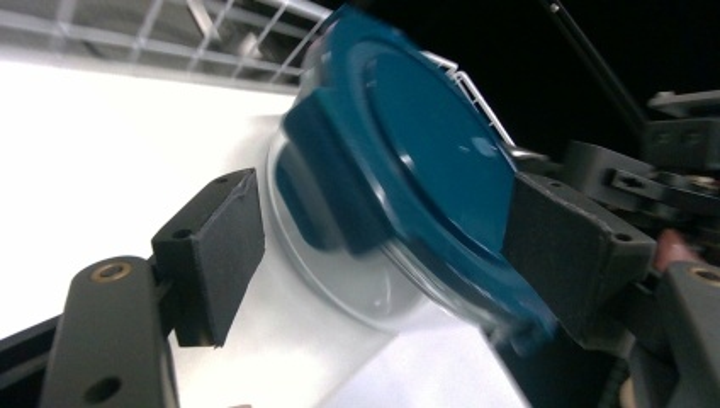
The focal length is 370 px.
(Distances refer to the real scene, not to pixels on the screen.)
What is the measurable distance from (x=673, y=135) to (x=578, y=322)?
22.9 centimetres

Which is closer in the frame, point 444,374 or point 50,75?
point 50,75

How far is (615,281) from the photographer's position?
7.1cm

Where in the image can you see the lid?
(416, 143)

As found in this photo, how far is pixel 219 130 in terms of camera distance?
0.43 m

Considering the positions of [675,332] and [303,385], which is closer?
[675,332]

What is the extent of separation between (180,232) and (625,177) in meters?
0.19

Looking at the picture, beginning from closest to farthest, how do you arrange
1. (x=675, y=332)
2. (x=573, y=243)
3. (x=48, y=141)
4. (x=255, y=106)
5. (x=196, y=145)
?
(x=675, y=332)
(x=573, y=243)
(x=48, y=141)
(x=196, y=145)
(x=255, y=106)

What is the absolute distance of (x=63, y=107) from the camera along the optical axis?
321mm

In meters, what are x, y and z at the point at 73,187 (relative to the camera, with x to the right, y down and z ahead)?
(-0.230, -0.013, 0.294)

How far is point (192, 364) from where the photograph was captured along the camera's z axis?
28.9 cm

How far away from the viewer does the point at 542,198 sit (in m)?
0.09

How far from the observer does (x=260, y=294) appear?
360 millimetres

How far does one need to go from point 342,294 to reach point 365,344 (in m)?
0.06

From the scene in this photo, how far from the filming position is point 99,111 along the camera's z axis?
1.118ft

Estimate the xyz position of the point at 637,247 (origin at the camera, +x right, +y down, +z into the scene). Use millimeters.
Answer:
(52, 8, 68)

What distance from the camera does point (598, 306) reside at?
0.07 m

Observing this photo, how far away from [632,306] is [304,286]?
358mm
